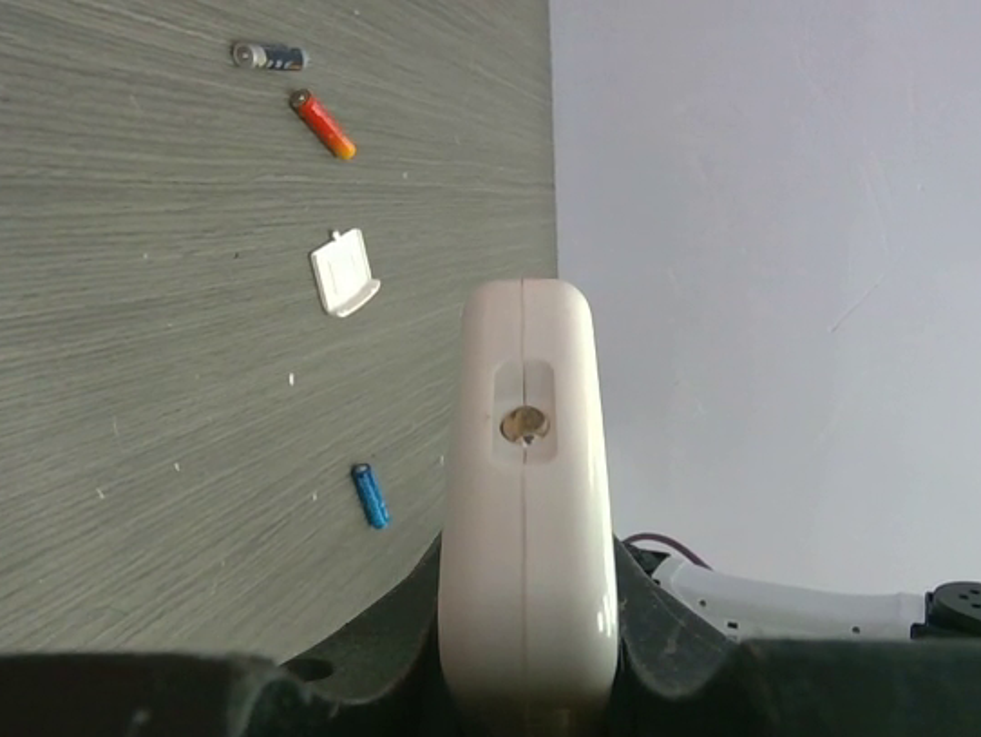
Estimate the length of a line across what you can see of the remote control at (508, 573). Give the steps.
Actual size ≈ 1.7 cm
Edge pixels: (440, 573), (614, 573)
Size in the image = 614 - 440 = 174 px
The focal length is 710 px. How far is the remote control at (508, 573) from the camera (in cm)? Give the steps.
Depth = focal length × actual size / size in the image = 710 × 1.7 / 174 = 6.9 cm
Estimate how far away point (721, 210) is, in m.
0.788
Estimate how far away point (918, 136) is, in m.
0.723
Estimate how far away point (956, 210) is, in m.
0.734
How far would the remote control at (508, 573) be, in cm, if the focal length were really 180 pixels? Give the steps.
Depth = focal length × actual size / size in the image = 180 × 1.7 / 174 = 1.8 cm
